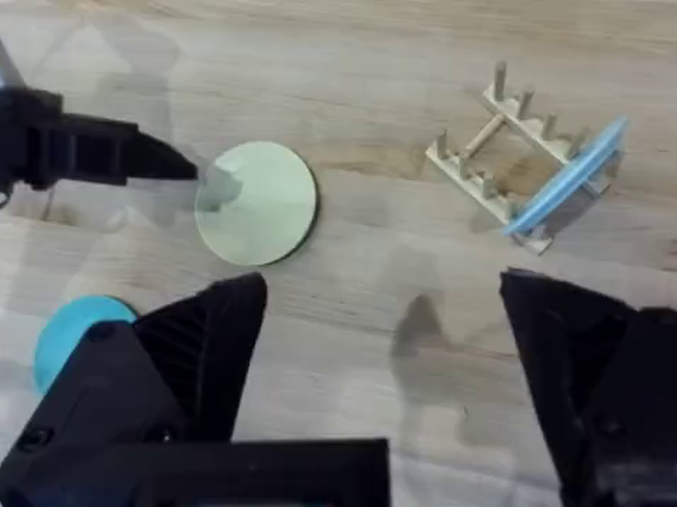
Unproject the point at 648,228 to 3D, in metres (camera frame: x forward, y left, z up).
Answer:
(0.388, -0.244, 0.019)

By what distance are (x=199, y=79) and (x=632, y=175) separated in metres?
0.406

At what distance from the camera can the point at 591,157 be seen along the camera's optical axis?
0.949 ft

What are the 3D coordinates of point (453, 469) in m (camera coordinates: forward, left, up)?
(0.401, -0.090, -0.170)

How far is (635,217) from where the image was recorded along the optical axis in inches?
15.42

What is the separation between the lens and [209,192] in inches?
19.46

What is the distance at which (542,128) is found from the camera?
15.88 inches

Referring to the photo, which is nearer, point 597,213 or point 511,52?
point 597,213

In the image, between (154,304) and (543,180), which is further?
(154,304)

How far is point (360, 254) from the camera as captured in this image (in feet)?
1.466

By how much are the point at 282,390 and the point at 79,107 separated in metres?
0.359

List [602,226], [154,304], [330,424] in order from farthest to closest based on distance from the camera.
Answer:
[154,304], [330,424], [602,226]

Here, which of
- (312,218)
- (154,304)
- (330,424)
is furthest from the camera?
(154,304)

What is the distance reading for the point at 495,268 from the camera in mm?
415

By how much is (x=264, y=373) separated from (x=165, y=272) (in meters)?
0.135

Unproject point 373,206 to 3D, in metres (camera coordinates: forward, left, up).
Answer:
(0.450, -0.031, 0.041)

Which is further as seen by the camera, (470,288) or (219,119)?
(219,119)

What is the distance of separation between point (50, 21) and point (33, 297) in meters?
0.298

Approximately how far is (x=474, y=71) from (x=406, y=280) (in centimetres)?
19.5

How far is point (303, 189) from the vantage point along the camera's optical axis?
46.8 cm

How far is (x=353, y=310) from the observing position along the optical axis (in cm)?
44.1

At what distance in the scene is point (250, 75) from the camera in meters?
0.503

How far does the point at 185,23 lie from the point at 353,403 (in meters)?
0.407
